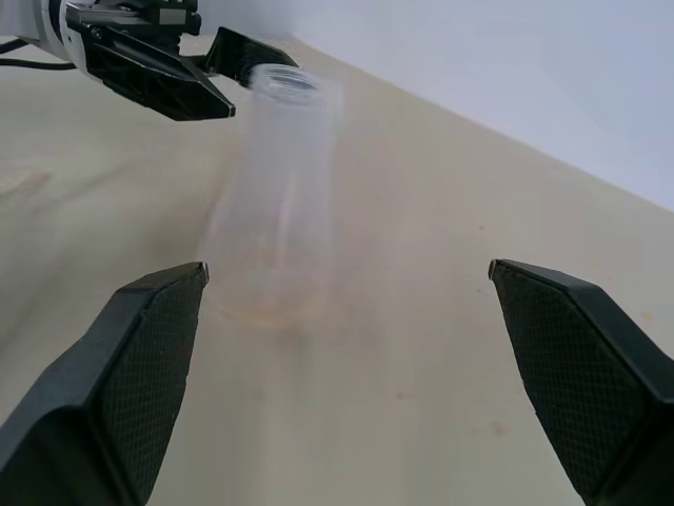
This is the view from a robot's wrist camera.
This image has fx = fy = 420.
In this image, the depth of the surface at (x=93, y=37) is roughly 196 millimetres.
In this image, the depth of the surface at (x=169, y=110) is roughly 191 millimetres.
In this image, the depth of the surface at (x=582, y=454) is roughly 68 millimetres.
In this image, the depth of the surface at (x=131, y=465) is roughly 63 millimetres.
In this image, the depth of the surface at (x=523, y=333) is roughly 87 millimetres.
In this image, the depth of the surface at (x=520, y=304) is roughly 88 millimetres.
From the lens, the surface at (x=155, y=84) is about 188 millimetres away.
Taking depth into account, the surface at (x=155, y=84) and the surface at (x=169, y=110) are 12 millimetres apart.
